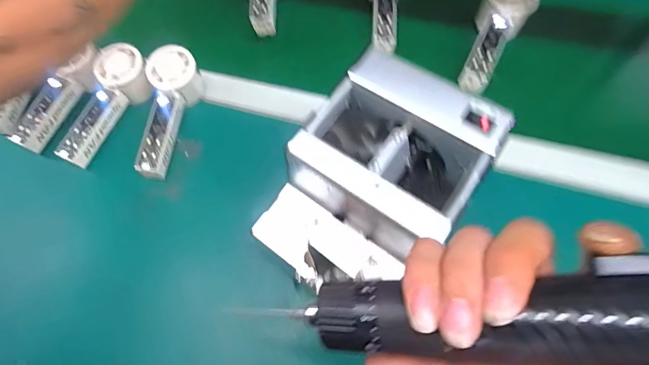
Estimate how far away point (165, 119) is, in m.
0.42
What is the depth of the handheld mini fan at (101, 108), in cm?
46.7
